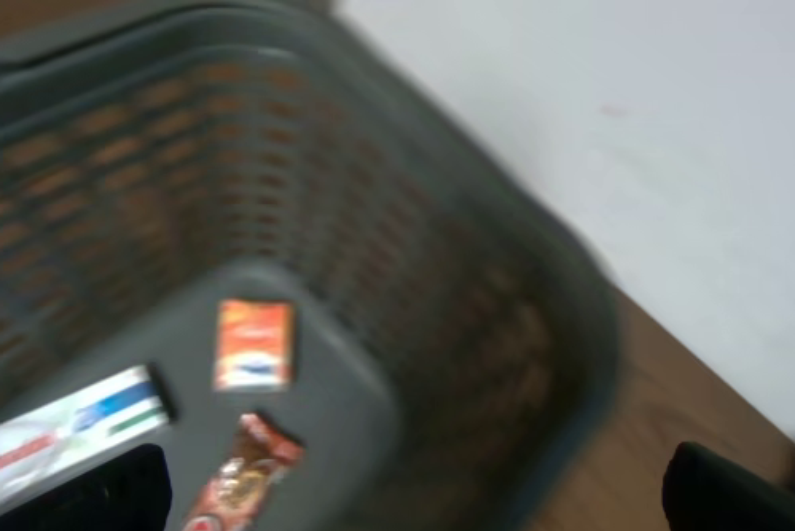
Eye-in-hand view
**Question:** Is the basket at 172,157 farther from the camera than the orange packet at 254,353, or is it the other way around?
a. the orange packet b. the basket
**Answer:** a. the orange packet

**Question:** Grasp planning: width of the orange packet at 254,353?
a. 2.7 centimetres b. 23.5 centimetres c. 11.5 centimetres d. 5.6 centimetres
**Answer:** d. 5.6 centimetres

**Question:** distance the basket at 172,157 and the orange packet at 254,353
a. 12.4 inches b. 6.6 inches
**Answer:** b. 6.6 inches

